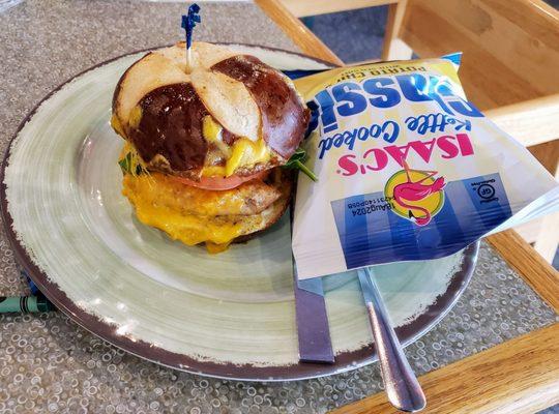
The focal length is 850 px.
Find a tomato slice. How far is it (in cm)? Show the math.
Location: (222, 181)
Edges: (175, 179), (265, 177)
Size in pixels = √((265 − 175)² + (179 − 177)²) = 90 px
Physical size ≈ 5.0 cm
Depth = focal length × physical size ÷ size in pixels = 850 × 5.0 ÷ 90 = 47.2 cm
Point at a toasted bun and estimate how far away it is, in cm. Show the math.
Location: (200, 94)
Edges: (113, 105), (307, 111)
Size in pixels = √((307 − 113)² + (111 − 105)²) = 194 px
Physical size ≈ 10.5 cm
Depth = focal length × physical size ÷ size in pixels = 850 × 10.5 ÷ 194 = 46.0 cm
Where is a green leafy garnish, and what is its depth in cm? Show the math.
Location: (299, 164)
Edges: (292, 155), (316, 180)
Size in pixels = √((316 − 292)² + (180 − 155)²) = 35 px
Physical size ≈ 2.0 cm
Depth = focal length × physical size ÷ size in pixels = 850 × 2.0 ÷ 35 = 48.6 cm
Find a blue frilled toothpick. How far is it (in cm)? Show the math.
Location: (188, 30)
Edges: (186, 71), (194, 3)
Size in pixels = √((194 − 186)² + (71 − 3)²) = 68 px
Physical size ≈ 3.7 cm
Depth = focal length × physical size ÷ size in pixels = 850 × 3.7 ÷ 68 = 46.2 cm
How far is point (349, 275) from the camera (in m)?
0.462
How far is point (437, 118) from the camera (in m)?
0.491
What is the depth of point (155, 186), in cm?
47.7
